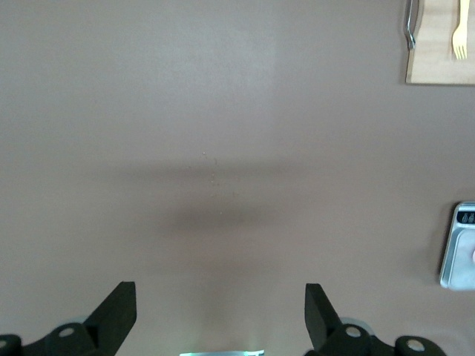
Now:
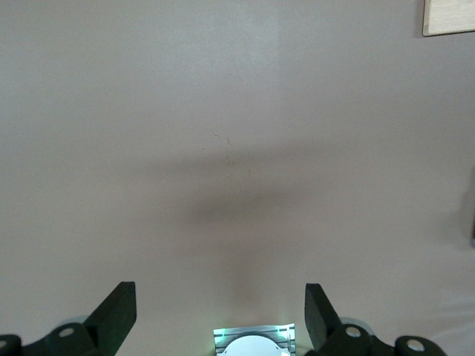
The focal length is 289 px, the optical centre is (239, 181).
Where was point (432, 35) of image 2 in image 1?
[413, 83]
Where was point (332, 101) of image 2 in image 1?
[320, 133]
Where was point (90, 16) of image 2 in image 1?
[88, 23]
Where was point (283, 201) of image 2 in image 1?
[264, 226]
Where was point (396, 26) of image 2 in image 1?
[383, 71]
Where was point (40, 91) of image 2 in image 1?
[23, 91]
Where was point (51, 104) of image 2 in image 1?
[33, 106]
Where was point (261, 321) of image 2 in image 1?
[230, 346]
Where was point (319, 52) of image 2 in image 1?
[312, 86]
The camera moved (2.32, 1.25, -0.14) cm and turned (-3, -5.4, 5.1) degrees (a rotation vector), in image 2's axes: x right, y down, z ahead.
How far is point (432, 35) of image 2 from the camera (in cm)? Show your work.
Same point in image 1: (413, 83)
Lens distortion: small
Corrected for the turn = (413, 83) rotated by (3, 5.4, -5.1) degrees = (446, 41)
Disparity in x = 446 - 432 = 14 px
Pixels from centre = 446 - 239 = 207 px
Depth = (focal length * move right - pixels from centre * move ahead) / disparity = (289 * 2.32 - 207 * (-0.14)) / 14 = (670.48 - (-28.98)) / 14 = 699.46 / 14 = 50.0 cm
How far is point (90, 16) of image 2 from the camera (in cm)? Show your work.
Same point in image 1: (88, 23)
Lens distortion: small
Corrected for the turn = (88, 23) rotated by (3, 5.4, -5.1) degrees = (104, 23)
Disparity in x = 104 - 90 = 14 px
Pixels from centre = 104 - 239 = -135 px
Depth = (focal length * move right - pixels from centre * move ahead) / disparity = (289 * 2.32 - (-135) * (-0.14)) / 14 = (670.48 - 18.9) / 14 = 651.58 / 14 = 46.5 cm
